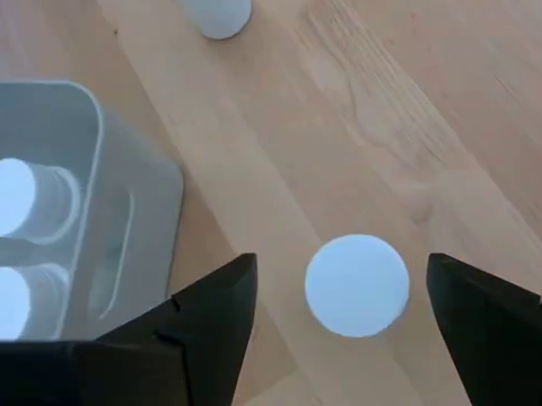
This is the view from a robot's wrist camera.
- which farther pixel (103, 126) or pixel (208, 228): pixel (208, 228)
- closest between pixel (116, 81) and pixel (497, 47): pixel (497, 47)
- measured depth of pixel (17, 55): 29.5 cm
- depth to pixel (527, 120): 18.4 cm
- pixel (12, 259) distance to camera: 25.8 cm
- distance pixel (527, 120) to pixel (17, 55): 35.4 cm
